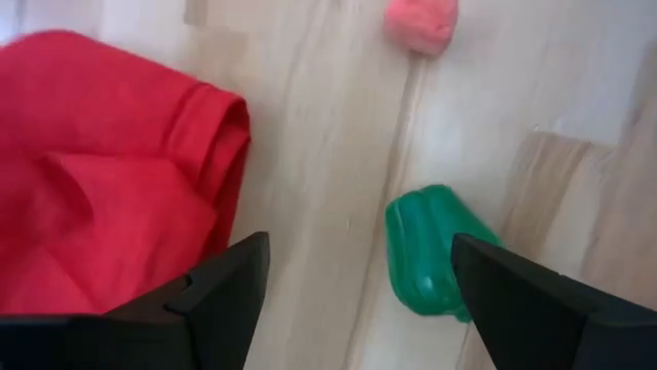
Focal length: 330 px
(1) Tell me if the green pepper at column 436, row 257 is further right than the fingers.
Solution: Yes
